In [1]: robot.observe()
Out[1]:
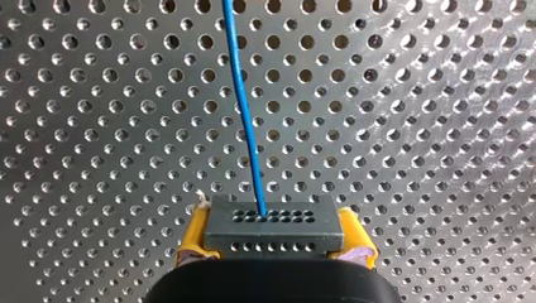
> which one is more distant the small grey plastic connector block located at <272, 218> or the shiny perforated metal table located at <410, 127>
shiny perforated metal table
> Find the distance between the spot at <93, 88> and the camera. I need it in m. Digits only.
0.239
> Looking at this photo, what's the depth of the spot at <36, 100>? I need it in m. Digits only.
0.243
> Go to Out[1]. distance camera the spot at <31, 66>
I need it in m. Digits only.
0.233
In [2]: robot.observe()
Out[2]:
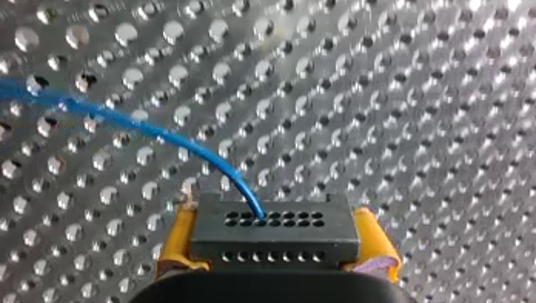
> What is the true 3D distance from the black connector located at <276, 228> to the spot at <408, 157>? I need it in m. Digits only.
0.164
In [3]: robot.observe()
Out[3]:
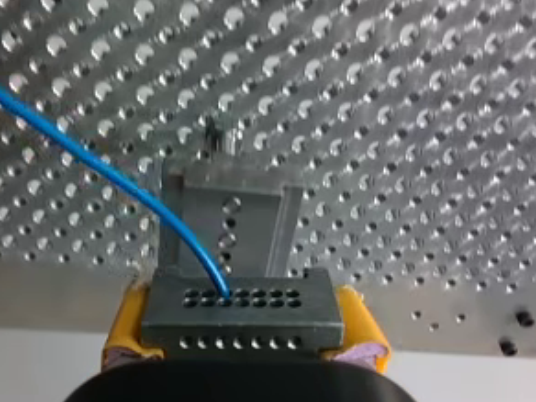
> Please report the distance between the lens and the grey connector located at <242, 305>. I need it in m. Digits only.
0.119
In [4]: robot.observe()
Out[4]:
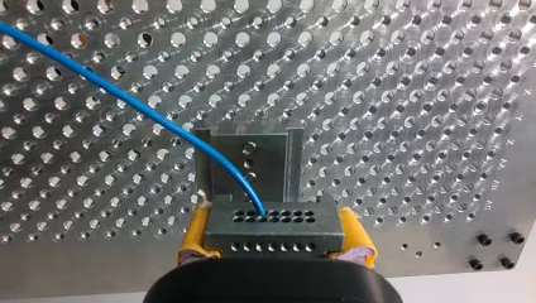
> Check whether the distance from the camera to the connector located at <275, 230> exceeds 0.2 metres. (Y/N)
N
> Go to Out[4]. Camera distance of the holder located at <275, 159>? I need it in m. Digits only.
0.144
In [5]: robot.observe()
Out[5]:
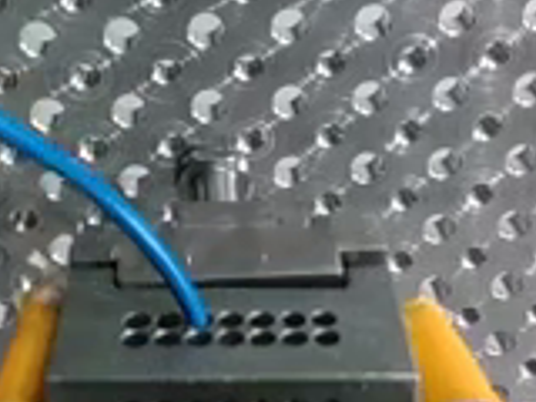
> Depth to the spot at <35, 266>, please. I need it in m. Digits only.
0.269
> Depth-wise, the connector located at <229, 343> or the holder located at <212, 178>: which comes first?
connector
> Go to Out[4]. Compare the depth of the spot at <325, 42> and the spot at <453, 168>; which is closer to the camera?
spot at <325, 42>
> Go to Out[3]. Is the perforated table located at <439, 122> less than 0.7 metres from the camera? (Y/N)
Y
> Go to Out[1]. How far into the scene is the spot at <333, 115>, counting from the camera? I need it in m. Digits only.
0.248
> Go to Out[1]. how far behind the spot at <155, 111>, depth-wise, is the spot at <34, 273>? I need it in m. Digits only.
0.063
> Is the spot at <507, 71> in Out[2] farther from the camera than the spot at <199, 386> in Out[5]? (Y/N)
Y
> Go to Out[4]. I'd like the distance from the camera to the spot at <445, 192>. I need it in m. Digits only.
0.313
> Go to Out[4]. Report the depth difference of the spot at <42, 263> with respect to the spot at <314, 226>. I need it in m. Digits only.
0.202
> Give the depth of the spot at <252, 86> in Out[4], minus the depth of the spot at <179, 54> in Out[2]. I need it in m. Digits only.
0.047
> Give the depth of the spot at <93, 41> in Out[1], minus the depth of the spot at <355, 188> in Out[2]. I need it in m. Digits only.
-0.037
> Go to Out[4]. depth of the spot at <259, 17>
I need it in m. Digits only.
0.235
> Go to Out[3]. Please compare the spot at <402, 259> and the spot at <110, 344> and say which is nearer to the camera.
spot at <110, 344>
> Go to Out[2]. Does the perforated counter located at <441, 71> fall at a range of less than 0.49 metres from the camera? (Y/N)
Y
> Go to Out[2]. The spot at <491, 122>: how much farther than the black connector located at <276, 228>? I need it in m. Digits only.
0.144
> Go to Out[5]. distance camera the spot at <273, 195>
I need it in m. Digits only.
0.264
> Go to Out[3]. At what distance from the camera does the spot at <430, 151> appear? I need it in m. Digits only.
0.297
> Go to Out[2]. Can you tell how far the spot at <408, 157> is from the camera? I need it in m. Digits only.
0.260
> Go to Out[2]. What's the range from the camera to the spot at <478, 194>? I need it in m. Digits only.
0.284
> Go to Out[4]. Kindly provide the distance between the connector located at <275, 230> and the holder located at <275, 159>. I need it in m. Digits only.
0.037
